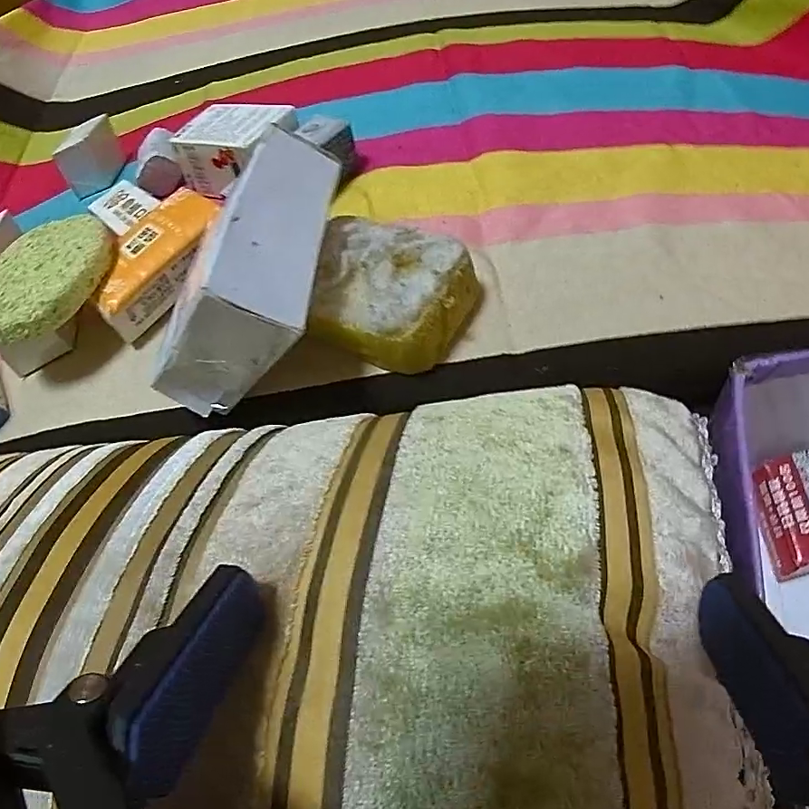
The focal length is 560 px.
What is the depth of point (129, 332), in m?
0.214
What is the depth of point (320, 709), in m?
0.093
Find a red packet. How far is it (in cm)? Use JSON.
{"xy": [800, 517], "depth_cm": 23.3}
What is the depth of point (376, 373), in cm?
20.1
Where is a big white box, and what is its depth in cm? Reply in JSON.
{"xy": [255, 268], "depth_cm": 15.4}
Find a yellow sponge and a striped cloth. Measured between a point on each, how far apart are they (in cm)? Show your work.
Yellow sponge: pixel (397, 290), depth: about 18.5 cm
Striped cloth: pixel (668, 278), depth: about 21.5 cm
Offset in the image plane: about 10.6 cm
Depth offset = 21.5 - 18.5 = 3.0 cm
Straight-line distance = sqrt(offset in the image plane^2 + depth offset^2) = sqrt(10.6^2 + 3.0^2) = 11.0 cm
